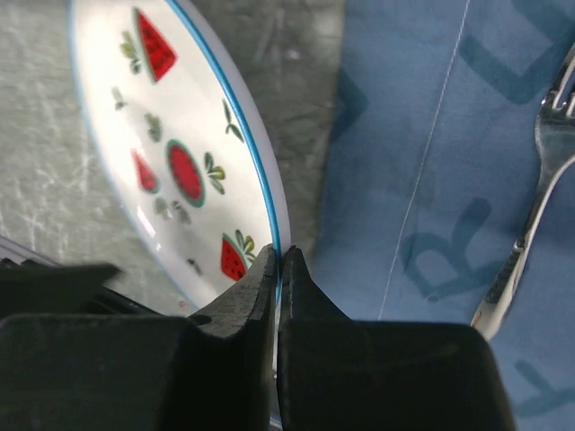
Measure the straight-line distance from the metal fork located at column 530, row 215 to the spot at pixel column 370, row 82. No need to be exact. -> ~95 mm.
Please compute the straight-line distance between the spot at pixel column 494, row 93 and the spot at pixel column 557, row 61. No need to be exact. -> ~22 mm.
If you stretched a string from the spot at pixel column 434, row 285 straight to the spot at pixel column 450, row 150, how long would it be? No need to be exact. -> ~78 mm.
The spot at pixel column 253, row 21 to the spot at pixel column 525, row 203, how far? No need to be exact. -> ~158 mm.
